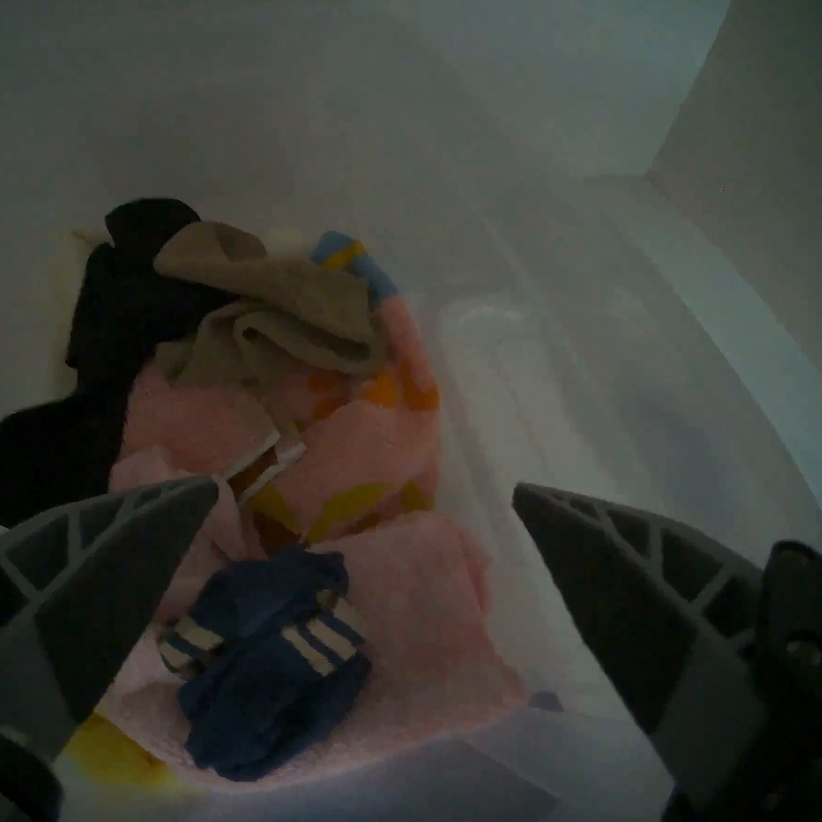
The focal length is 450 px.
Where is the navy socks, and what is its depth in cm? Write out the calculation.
Pixel: (274, 661)
Edge pixels: (239, 562), (293, 756)
Size in the image = √((293 - 239)² + (756 - 562)²) = 201 px
True size ≈ 7.7 cm
Distance = focal length · true size / size in the image = 450 · 7.7 / 201 = 17.2 cm
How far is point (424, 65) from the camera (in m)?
0.44
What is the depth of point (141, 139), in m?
0.42
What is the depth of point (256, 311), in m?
0.26
